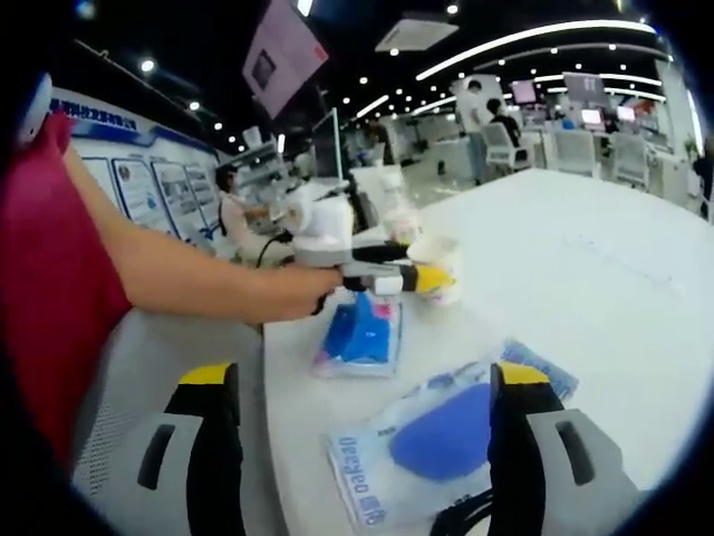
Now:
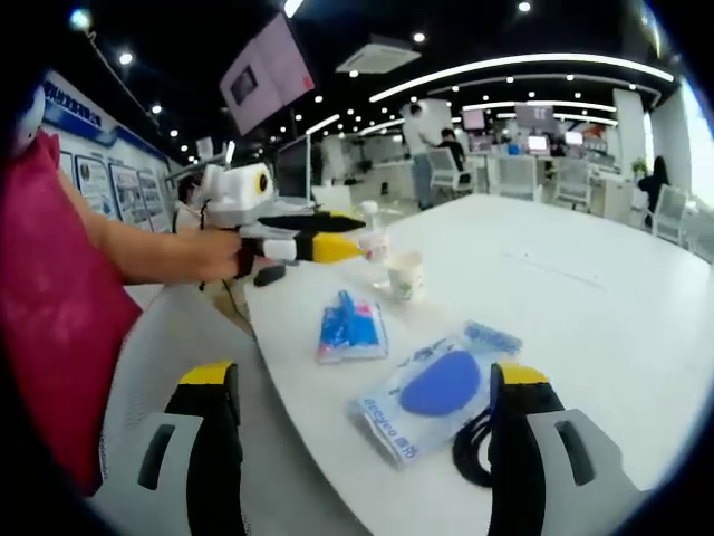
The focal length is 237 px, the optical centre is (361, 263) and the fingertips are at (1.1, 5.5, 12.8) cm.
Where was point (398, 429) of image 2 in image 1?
[371, 484]
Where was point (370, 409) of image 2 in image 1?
[344, 452]
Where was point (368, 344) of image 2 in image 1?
[370, 360]
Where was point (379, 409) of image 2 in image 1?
[357, 453]
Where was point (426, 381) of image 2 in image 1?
[432, 423]
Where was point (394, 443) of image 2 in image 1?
[357, 503]
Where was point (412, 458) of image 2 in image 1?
[373, 526]
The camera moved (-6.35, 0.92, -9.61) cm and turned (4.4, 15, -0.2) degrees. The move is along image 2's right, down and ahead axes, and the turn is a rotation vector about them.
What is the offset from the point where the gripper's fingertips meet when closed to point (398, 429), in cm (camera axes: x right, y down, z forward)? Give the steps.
Match in image 1: (371, 484)
Lens distortion: too large to triangulate
Depth by eye ≈ 21.0 cm
Right of the camera ≈ 4.0 cm
Down from the camera ≈ 18.1 cm
From the fingertips = (right, down, depth) - fingertips = (4.0, 18.1, 21.0) - (1.1, 5.5, 12.8) = (2.9, 12.6, 8.2) cm
If I closed now, would that point be between the fingertips? no
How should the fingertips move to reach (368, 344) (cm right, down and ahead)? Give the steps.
Match in image 1: (370, 360)
Lens distortion: small
Corrected for the turn = (370, 360) rotated by (-4.4, -15, 0.2) degrees = (306, 385)
Shift in x = 306 - 368 = -62 px
Pixels from centre = 306 - 361 = -55 px
Depth = (focal length × move right - pixels from centre × move ahead) / shift = (237 × (-6.35) - (-55) × (-9.61)) / (-62) = (-1504.95 - 528.55) / (-62) = -2033.5 / (-62) = 32.8 cm
Right of the camera ≈ 1.0 cm
Down from the camera ≈ 11.6 cm
From the fingertips = (right, down, depth) - fingertips = (1.0, 11.6, 32.8) - (1.1, 5.5, 12.8) = (-0.1, 6.1, 20.0) cm
If I closed now, would that point be between the fingertips? no
